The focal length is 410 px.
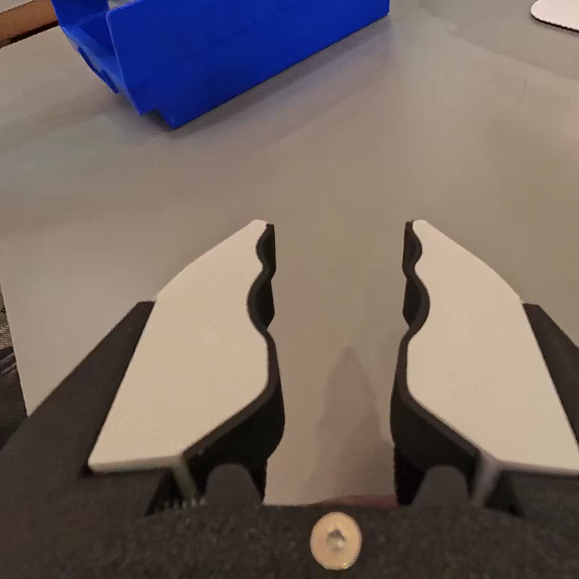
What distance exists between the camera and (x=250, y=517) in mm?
55

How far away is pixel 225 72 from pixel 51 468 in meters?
0.364

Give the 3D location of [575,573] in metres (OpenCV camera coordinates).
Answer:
(0.033, 0.032, 0.046)

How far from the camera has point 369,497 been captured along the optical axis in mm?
171

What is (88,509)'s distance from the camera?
0.205ft

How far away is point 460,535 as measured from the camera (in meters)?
0.050

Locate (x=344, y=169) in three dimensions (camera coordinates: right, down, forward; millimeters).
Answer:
(43, -88, 288)

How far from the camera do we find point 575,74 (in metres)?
0.282

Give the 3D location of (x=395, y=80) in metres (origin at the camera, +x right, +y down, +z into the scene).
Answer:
(0.096, -0.184, 0.335)

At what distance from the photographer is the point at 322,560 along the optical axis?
53 millimetres

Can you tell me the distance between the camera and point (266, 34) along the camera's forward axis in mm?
354

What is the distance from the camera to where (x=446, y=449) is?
67 mm

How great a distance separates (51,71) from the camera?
0.516m
